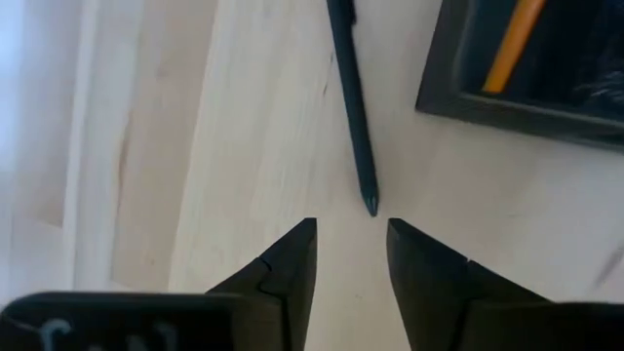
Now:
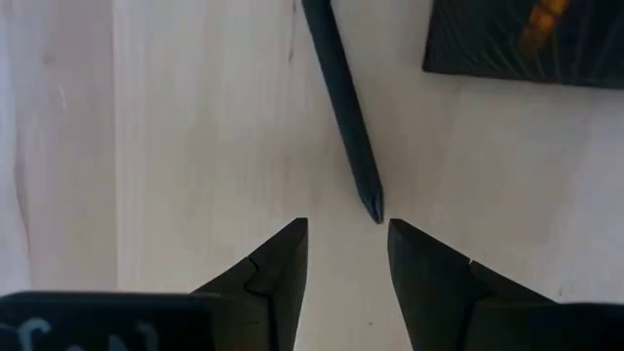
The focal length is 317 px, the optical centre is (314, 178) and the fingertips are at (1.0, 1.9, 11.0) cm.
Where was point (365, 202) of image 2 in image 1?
[365, 199]
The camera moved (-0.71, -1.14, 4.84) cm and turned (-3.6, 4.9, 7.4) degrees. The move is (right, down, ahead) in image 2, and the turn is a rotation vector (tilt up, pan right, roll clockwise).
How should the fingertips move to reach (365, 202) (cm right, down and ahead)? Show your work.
Same point in image 1: (365, 199)
Lens distortion: small
With the camera's turn undone = (365, 199) rotated by (3.6, -4.9, -7.4) degrees = (338, 174)
Disparity in y = 174 − 202 = -28 px
Pixels from centre = 174 − 178 = -4 px
Depth = (focal length × move down − pixels from centre × move ahead) ÷ disparity = (317 × (-1.14) − (-4) × 4.84) ÷ (-28) = (-361.38 − (-19.36)) ÷ (-28) = -342.02 ÷ (-28) = 12.2 cm
Right of the camera = (x − centre x) × depth ÷ focal length = (365 − 314) × 12.2 ÷ 317 = 2.0 cm
Down from the camera = (y − centre y) × depth ÷ focal length = (202 − 178) × 12.2 ÷ 317 = 0.9 cm
Offset = (right, down, depth) − fingertips = (2.0, 0.9, 12.2) − (1.0, 1.9, 11.0) = (1.0, -1.0, 1.2) cm
Between the fingers? no
